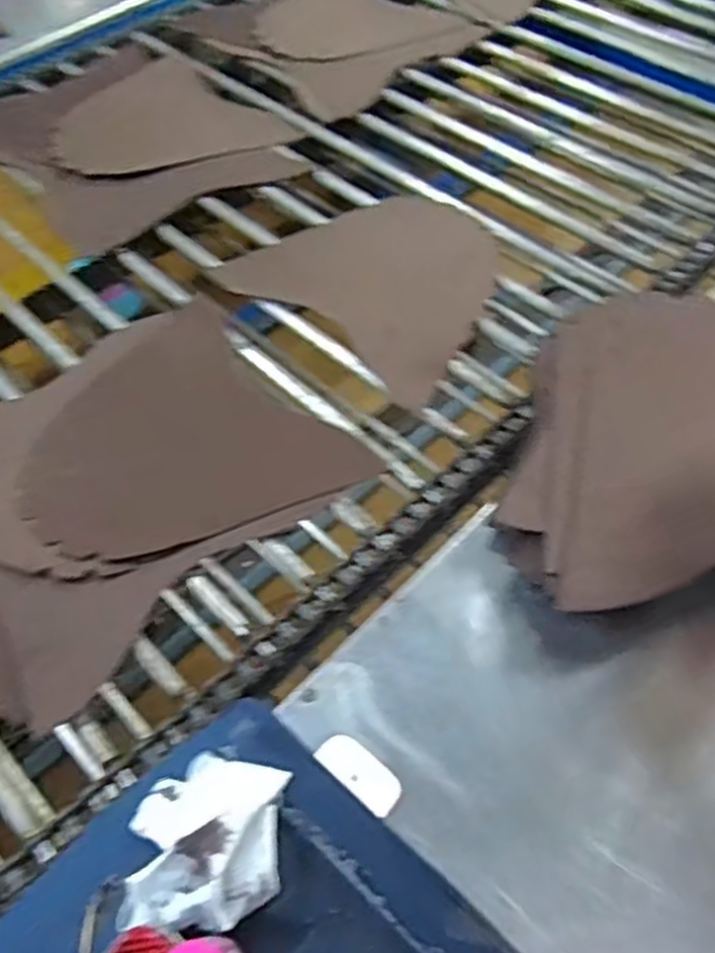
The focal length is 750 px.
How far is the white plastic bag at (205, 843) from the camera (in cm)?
40.7
